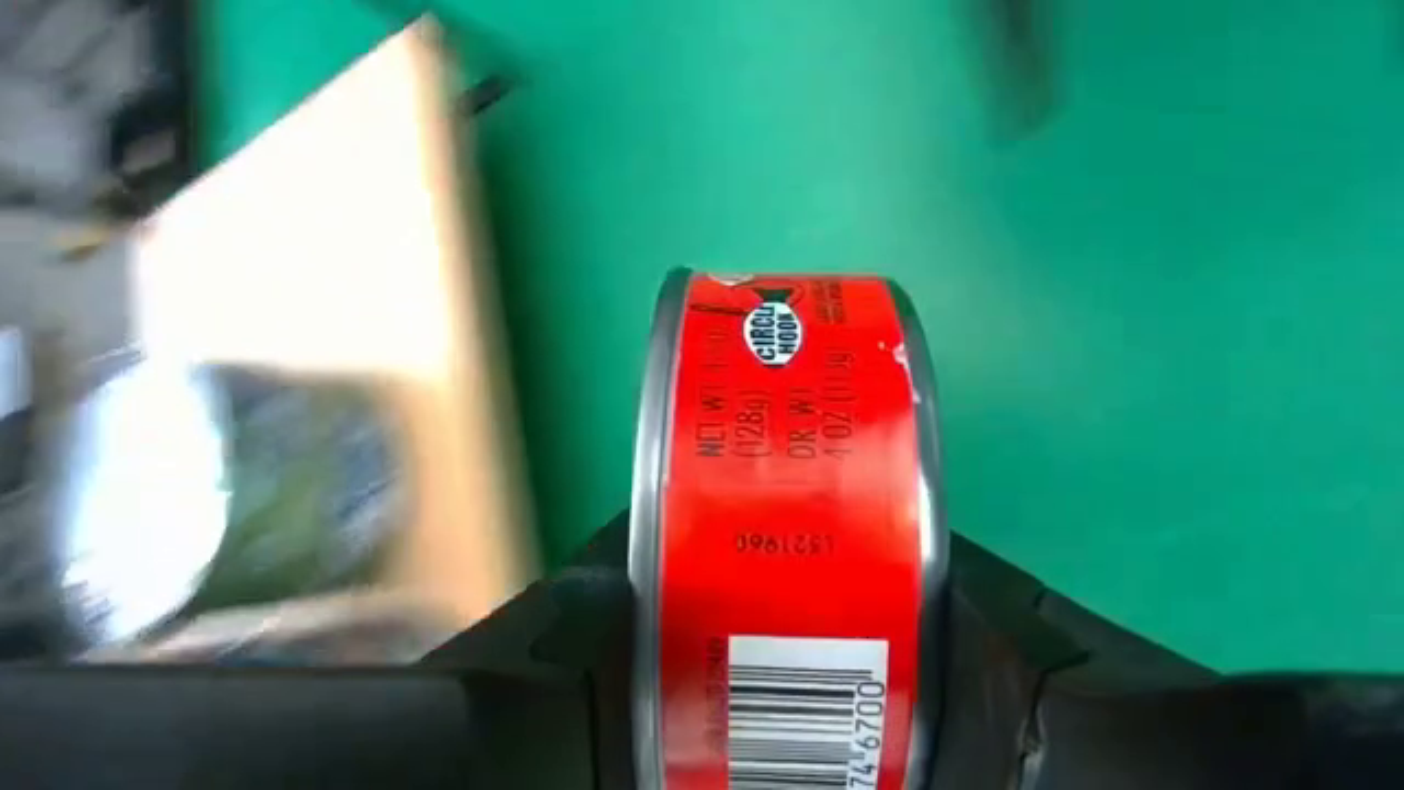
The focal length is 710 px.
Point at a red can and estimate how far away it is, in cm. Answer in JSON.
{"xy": [793, 527], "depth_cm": 7.6}
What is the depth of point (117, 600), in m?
0.200
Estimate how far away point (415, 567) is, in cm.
23.3
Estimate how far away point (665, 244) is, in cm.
24.9
